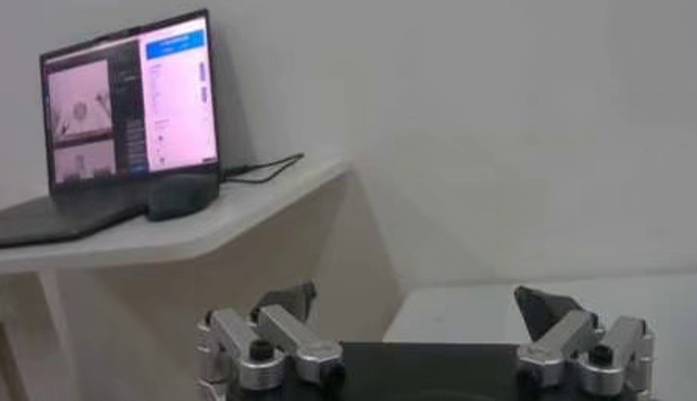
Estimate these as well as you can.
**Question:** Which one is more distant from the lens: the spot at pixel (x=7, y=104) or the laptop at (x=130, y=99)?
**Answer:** The spot at pixel (x=7, y=104) is the more distant one.

